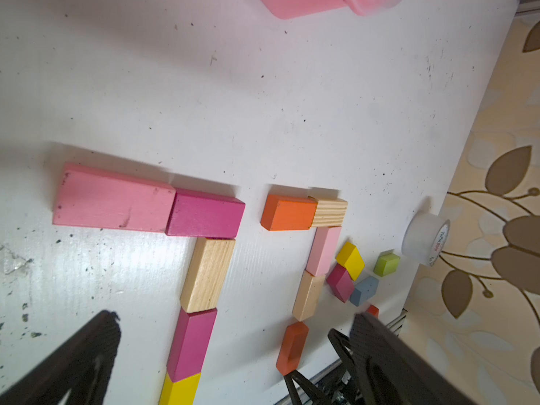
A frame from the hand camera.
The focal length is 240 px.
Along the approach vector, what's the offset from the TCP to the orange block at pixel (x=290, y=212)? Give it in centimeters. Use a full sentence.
Along the gripper's pointing direction, the orange block at pixel (x=290, y=212) lies ahead of the fingertips by 13.3 centimeters.
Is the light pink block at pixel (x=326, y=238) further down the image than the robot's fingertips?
No.
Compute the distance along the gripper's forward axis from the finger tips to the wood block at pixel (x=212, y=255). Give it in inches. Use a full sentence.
The approach-axis offset between the TCP and the wood block at pixel (x=212, y=255) is 3.3 inches.
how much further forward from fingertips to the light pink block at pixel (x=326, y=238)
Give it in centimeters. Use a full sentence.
The fingertips would draw level with the light pink block at pixel (x=326, y=238) after a forward move of 16.6 centimeters.
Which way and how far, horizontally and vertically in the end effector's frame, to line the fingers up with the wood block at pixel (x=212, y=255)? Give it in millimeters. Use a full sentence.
To center the wood block at pixel (x=212, y=255) on the tool axis, the gripper moves 19 millimeters left and 43 millimeters down.
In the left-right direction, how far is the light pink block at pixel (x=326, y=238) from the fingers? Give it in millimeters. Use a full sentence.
Lining my fingers up with the light pink block at pixel (x=326, y=238) takes a sideways move of 105 millimeters right.
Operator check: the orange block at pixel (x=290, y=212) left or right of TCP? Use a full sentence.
Relative to the gripper, the orange block at pixel (x=290, y=212) is on the right.
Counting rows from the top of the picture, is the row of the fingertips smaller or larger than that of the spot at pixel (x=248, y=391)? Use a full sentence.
The row number is smaller for the fingertips.
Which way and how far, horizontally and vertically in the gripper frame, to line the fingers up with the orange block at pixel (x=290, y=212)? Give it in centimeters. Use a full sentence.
To line the gripper up with the orange block at pixel (x=290, y=212) in its own frame, it should move 5.0 centimeters right and 3.8 centimeters down.
